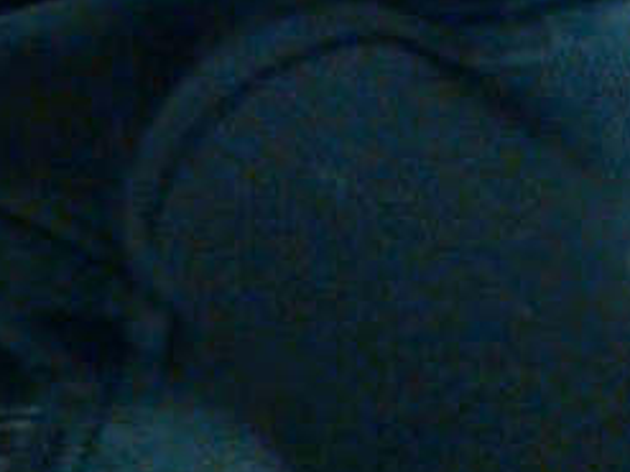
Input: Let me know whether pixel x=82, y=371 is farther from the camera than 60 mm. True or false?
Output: true
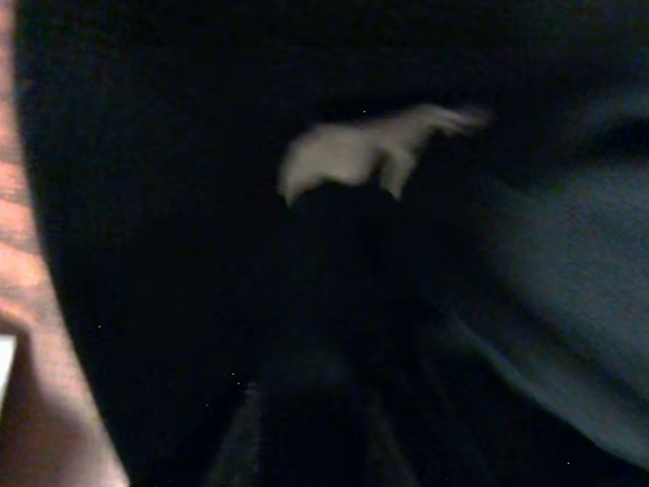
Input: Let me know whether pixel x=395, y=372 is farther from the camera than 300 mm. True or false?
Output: false
